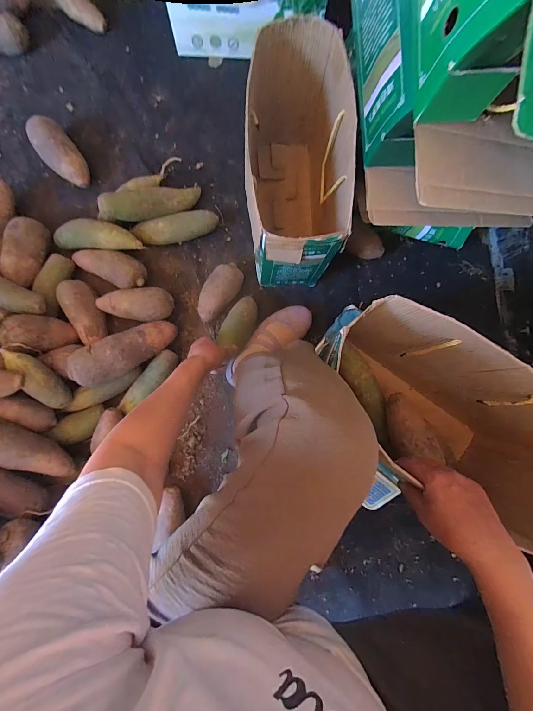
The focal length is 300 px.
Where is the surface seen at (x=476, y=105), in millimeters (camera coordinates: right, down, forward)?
(226, -269, 328)

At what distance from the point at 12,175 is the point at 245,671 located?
1004 millimetres

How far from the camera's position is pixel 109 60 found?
728mm

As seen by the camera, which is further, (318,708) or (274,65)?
(274,65)

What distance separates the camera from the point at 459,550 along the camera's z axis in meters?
0.303

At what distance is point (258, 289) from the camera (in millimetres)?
721

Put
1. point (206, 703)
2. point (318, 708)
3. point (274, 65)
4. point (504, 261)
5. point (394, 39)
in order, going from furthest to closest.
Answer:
point (504, 261) > point (274, 65) > point (394, 39) > point (318, 708) > point (206, 703)

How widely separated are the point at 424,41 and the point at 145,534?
55.1cm

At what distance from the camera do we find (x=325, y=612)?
25.42 inches

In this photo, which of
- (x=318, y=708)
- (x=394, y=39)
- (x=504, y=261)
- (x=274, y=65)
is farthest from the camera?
(x=504, y=261)

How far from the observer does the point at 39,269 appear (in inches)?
26.22

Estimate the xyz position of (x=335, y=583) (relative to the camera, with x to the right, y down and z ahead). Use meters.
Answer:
(0.150, 0.496, 0.662)

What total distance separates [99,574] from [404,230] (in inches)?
31.03

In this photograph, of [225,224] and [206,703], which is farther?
[225,224]

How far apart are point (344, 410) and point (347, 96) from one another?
1.727 ft

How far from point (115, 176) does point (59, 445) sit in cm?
61.6

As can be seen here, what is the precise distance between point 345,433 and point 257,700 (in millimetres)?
181

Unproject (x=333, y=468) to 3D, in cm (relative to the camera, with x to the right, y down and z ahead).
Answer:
(5.6, 9.3, 25.1)

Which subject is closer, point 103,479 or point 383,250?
point 103,479

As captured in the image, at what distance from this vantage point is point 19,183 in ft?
2.337

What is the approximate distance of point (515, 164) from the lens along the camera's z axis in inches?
15.40

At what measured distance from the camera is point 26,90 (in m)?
0.725

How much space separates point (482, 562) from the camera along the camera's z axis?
0.290m
